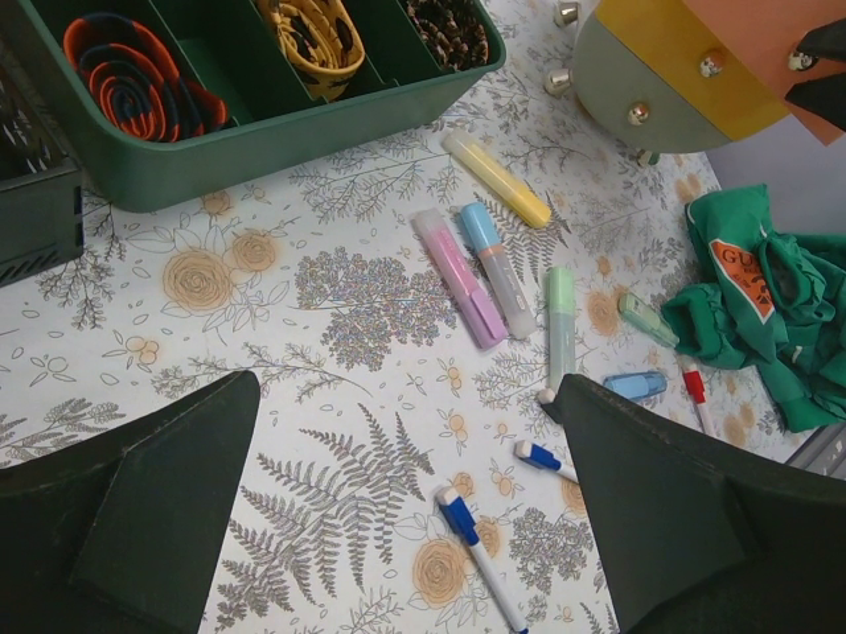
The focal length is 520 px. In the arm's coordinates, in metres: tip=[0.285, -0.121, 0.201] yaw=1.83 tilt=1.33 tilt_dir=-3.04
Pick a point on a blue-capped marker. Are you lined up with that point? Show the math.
Blue-capped marker: at (451, 502)
Going straight down, the gripper lands at: (242, 460)
Error right in the picture ≈ 0.136 m
Error up in the picture ≈ -0.017 m
Picture right, in the arm's axes = (cos(yaw), sin(yaw)) = (cos(1.83), sin(1.83)) = (-0.256, 0.967)
Picture up, in the arm's axes = (-sin(yaw), cos(yaw)) = (-0.967, -0.256)
Move = error right * picture right + error up * picture up = 0.136 * (-0.256, 0.967) + (-0.017) * (-0.967, -0.256) = (-0.018, 0.136) m
Target = tip + move = (0.285, -0.121) + (-0.018, 0.136) = (0.267, 0.015) m
Length of the move = sqrt((-0.018)^2 + 0.136^2) = 0.137 m
Lined up (within 0.02 m)? 0.137 >= 0.02, so no
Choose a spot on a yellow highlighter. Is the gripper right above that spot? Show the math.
Yellow highlighter: at (459, 144)
Going straight down, the gripper lands at: (242, 460)
Error right in the picture ≈ 0.140 m
Error up in the picture ≈ 0.272 m
Picture right, in the arm's axes = (cos(yaw), sin(yaw)) = (cos(1.83), sin(1.83)) = (-0.256, 0.967)
Picture up, in the arm's axes = (-sin(yaw), cos(yaw)) = (-0.967, -0.256)
Move = error right * picture right + error up * picture up = 0.140 * (-0.256, 0.967) + 0.272 * (-0.967, -0.256) = (-0.299, 0.066) m
Target = tip + move = (0.285, -0.121) + (-0.299, 0.066) = (-0.014, -0.055) m
Length of the move = sqrt((-0.299)^2 + 0.066^2) = 0.306 m
Lined up (within 0.02 m)? 0.306 >= 0.02, so no
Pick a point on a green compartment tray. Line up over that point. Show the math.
Green compartment tray: at (221, 45)
Going straight down, the gripper lands at: (242, 460)
Error right in the picture ≈ -0.058 m
Error up in the picture ≈ 0.262 m
Picture right, in the arm's axes = (cos(yaw), sin(yaw)) = (cos(1.83), sin(1.83)) = (-0.256, 0.967)
Picture up, in the arm's axes = (-sin(yaw), cos(yaw)) = (-0.967, -0.256)
Move = error right * picture right + error up * picture up = -0.058 * (-0.256, 0.967) + 0.262 * (-0.967, -0.256) = (-0.239, -0.123) m
Target = tip + move = (0.285, -0.121) + (-0.239, -0.123) = (0.046, -0.244) m
Length of the move = sqrt((-0.239)^2 + (-0.123)^2) = 0.269 m
Lined up before moving (within 0.02 m)? 0.269 >= 0.02, so no
